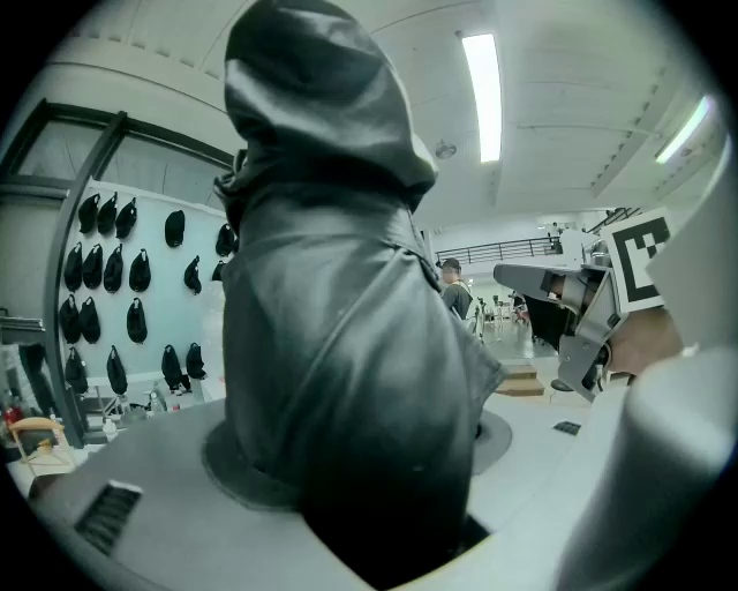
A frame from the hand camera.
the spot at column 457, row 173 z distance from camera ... 6.1ft
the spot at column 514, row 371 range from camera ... 6.7ft
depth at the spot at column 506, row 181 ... 5.9ft
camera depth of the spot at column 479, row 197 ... 7.7ft
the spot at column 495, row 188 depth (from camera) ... 6.6ft
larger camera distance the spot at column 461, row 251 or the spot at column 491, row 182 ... the spot at column 461, row 251
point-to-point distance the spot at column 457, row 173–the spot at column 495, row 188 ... 2.4ft
